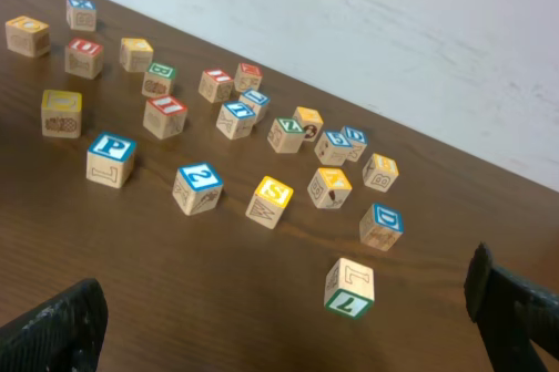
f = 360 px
After the gripper moves 9 cm in its pointing direction, are the fingertips short of the point level with the yellow-faced cube @ [273, 194]?
=> yes
Spatially speaking, is the pale-sided cube @ [199, 183] on the right-hand side of the gripper?
=> no
Given the location of the yellow-faced cube @ [273, 194], what camera-frame translation (left/right, up/down, forward/back) would bring the pale-sided cube @ [199, 183] to it? (in centimetres)
=> 6.1 right, 1.0 down and 2.2 forward
